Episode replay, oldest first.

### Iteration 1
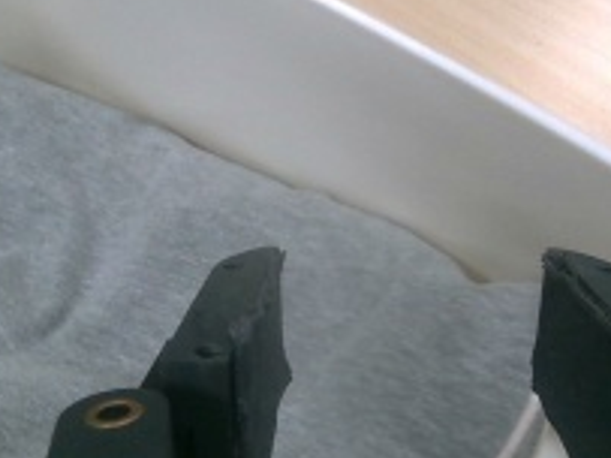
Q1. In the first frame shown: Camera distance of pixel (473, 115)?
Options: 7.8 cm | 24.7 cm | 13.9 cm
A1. 13.9 cm


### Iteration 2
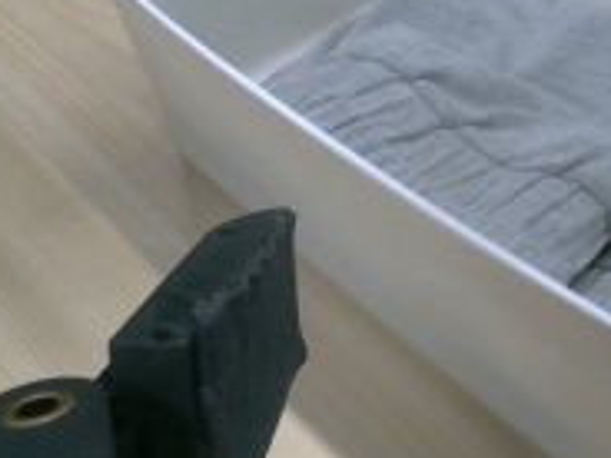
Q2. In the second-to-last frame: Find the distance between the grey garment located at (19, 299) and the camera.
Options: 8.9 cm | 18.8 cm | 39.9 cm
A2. 18.8 cm

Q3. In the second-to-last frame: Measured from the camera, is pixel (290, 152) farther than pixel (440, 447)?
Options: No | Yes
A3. Yes

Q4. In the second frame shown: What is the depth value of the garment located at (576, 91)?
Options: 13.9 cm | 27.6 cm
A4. 27.6 cm

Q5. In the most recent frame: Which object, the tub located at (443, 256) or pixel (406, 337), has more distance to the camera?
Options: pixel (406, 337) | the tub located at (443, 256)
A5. pixel (406, 337)

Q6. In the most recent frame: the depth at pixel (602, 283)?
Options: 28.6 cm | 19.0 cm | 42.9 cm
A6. 19.0 cm

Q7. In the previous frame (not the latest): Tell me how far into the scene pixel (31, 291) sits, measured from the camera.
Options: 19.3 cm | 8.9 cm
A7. 19.3 cm

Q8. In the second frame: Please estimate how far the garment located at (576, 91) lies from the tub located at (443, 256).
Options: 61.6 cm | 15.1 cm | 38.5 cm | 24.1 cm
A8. 15.1 cm

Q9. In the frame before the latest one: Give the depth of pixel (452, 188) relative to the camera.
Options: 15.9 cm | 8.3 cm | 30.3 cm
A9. 15.9 cm

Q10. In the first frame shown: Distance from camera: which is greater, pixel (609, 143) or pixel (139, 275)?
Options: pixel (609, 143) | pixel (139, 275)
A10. pixel (609, 143)

